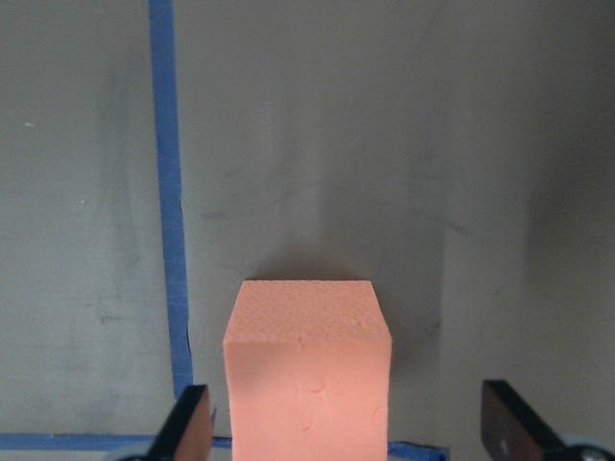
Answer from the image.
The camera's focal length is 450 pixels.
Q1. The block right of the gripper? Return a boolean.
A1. false

